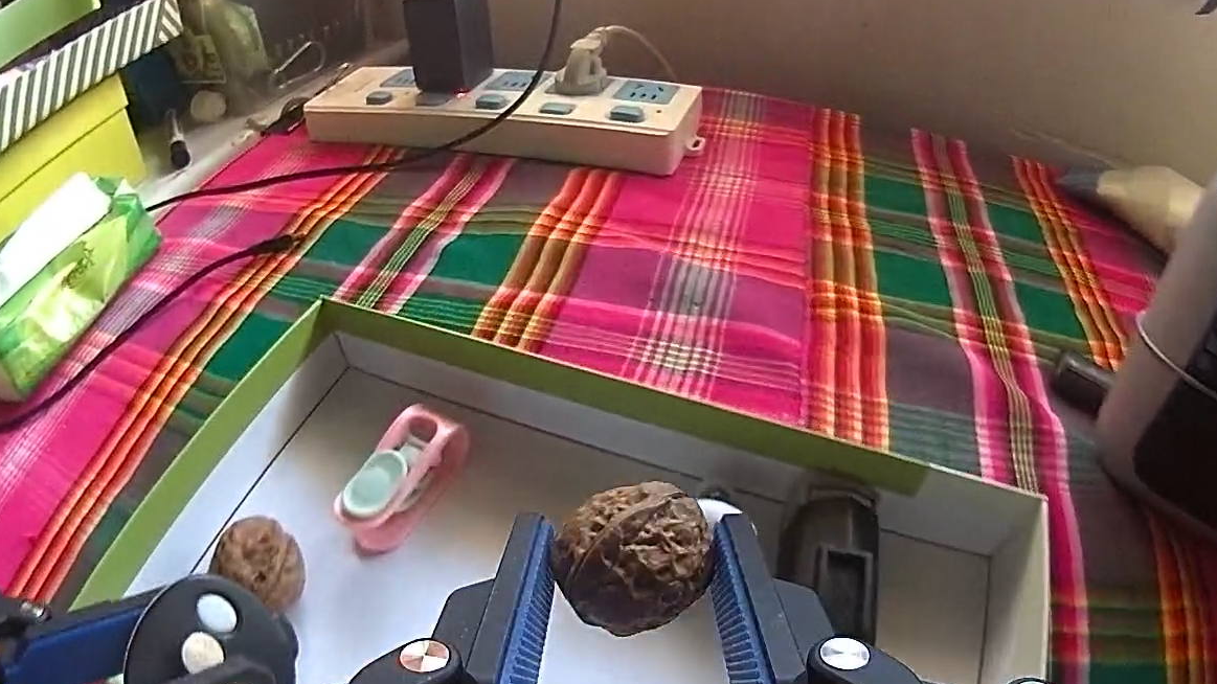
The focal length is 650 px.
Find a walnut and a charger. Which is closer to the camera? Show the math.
Walnut: pixel (632, 549), depth ≈ 10.4 cm
Charger: pixel (447, 16), depth ≈ 31.7 cm
Comparison: 10.4 < 31.7
Closer: walnut
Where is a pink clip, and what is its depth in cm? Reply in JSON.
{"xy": [406, 474], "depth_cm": 17.2}
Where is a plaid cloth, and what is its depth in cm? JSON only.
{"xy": [894, 290], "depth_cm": 26.5}
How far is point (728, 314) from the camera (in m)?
0.245
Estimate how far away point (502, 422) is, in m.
0.209
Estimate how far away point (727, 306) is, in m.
0.247
